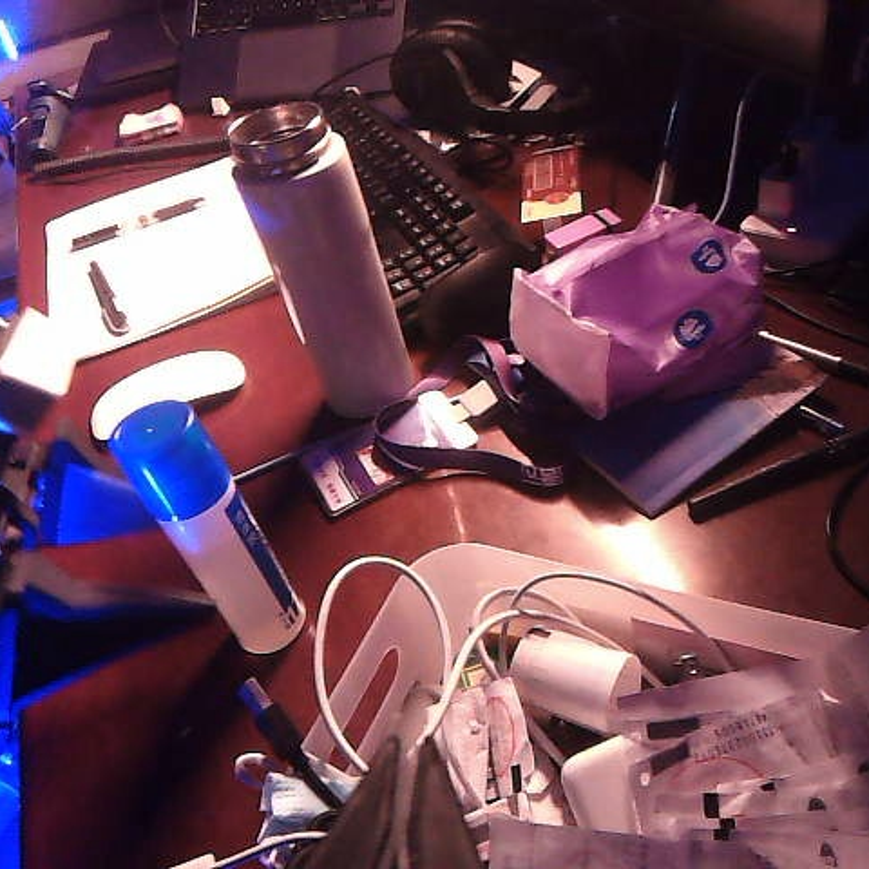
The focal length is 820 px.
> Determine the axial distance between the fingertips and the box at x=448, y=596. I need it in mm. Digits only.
202
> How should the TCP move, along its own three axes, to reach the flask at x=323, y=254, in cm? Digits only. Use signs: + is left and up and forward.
9.4, -8.0, 39.7
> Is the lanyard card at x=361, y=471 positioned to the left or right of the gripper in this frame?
left
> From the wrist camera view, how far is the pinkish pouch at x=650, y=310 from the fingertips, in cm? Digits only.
42.0
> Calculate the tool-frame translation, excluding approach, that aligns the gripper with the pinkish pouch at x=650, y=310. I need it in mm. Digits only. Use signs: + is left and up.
-98, -112
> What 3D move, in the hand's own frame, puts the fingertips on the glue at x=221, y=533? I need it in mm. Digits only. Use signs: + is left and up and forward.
118, -158, 236
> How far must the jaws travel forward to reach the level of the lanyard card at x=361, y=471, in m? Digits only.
0.371
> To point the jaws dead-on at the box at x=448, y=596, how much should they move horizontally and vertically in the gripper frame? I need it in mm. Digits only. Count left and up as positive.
12, -164
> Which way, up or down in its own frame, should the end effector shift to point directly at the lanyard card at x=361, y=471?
down
